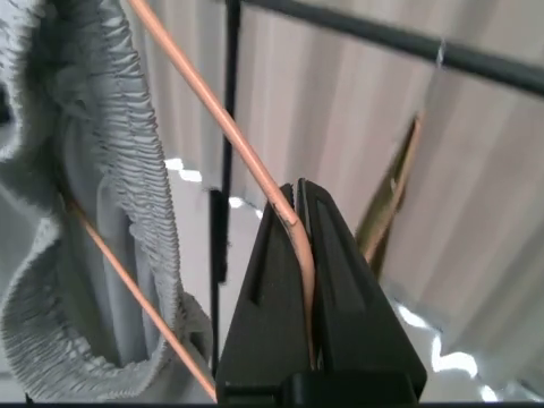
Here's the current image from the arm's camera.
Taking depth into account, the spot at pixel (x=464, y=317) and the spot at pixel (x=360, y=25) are 1.2 m apart.
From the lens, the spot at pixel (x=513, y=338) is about 1.2 m away.
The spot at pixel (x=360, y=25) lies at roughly 0.4 m from the camera.
